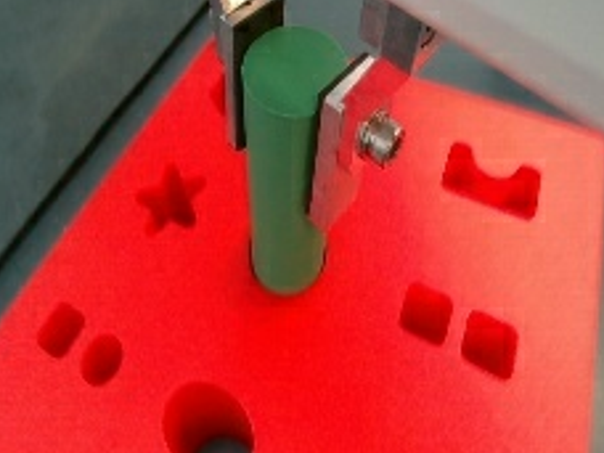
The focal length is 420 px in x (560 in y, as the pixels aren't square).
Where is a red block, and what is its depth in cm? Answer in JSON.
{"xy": [430, 393], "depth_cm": 15.3}
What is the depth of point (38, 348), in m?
0.182
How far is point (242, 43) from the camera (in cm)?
12.8
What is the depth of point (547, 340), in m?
0.157
